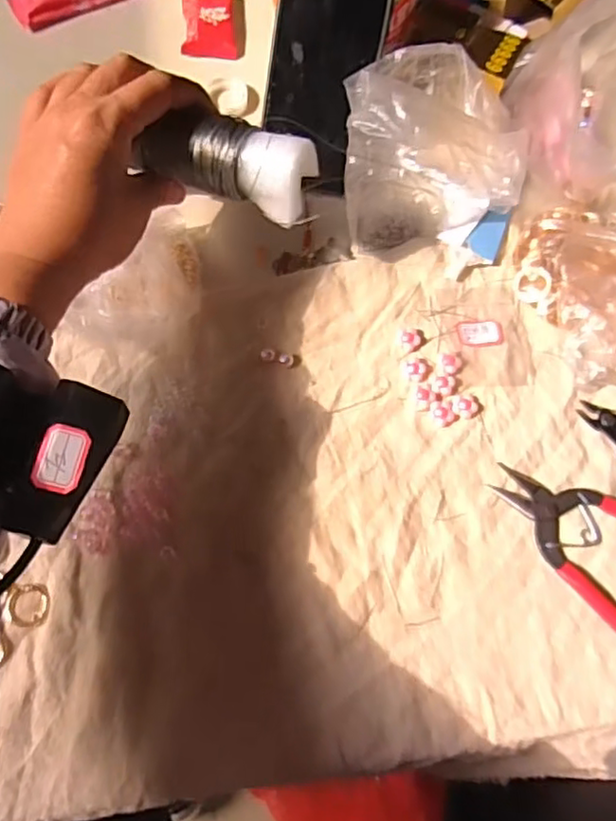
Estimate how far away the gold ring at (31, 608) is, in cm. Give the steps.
Endpoints: (28, 584), (28, 629)
True span: about 2.5 cm
Span in the image = 629 - 584 = 45 px
Focal length: about 630 px
Depth = focal length * true span / span in the image = 630 * 2.5 / 45 = 35.0 cm
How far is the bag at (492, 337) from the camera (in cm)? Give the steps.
Endpoints: (487, 289), (487, 387)
True span: about 6.3 cm
Span in the image = 387 - 289 = 98 px
Depth = focal length * true span / span in the image = 630 * 6.3 / 98 = 40.5 cm
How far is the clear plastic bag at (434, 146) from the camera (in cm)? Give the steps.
Endpoints: (454, 43), (454, 274)
True span: about 14.5 cm
Span in the image = 274 - 43 = 231 px
Depth = focal length * true span / span in the image = 630 * 14.5 / 231 = 39.5 cm
